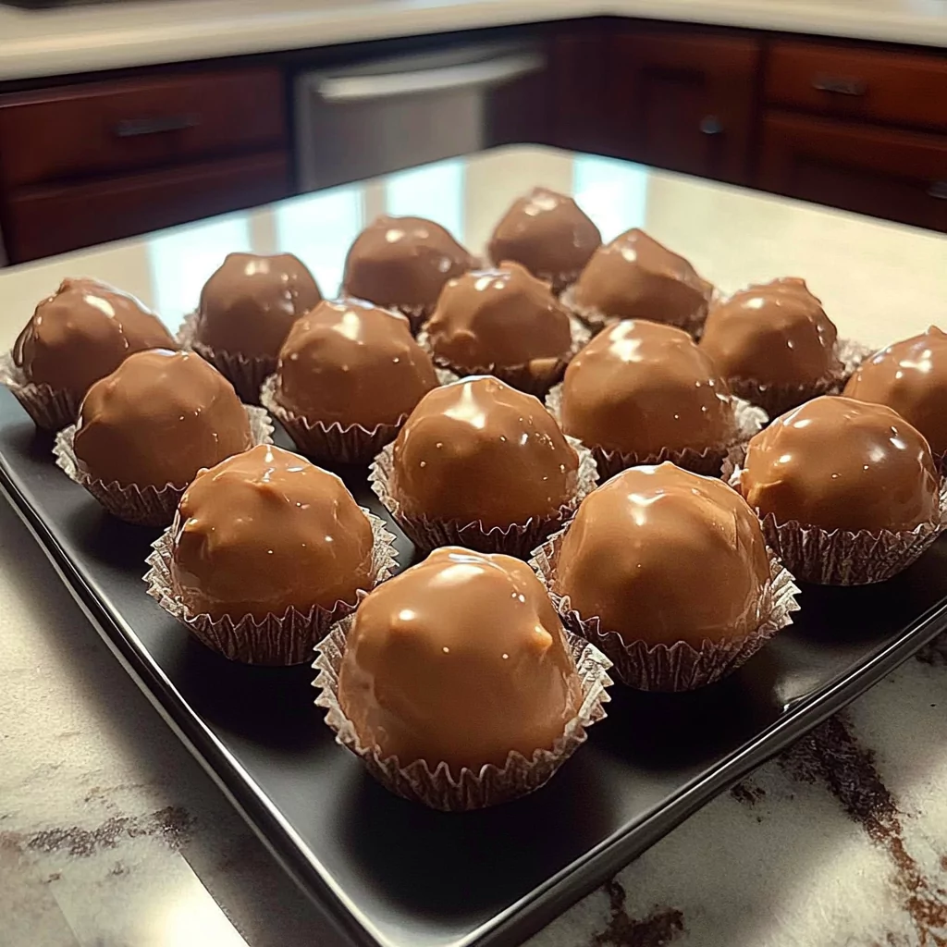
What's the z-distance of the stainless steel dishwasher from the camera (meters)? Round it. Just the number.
3.7
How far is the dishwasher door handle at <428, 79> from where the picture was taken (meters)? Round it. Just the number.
3.6
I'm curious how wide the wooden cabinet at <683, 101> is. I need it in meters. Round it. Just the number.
0.4
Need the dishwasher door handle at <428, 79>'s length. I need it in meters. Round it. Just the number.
0.5
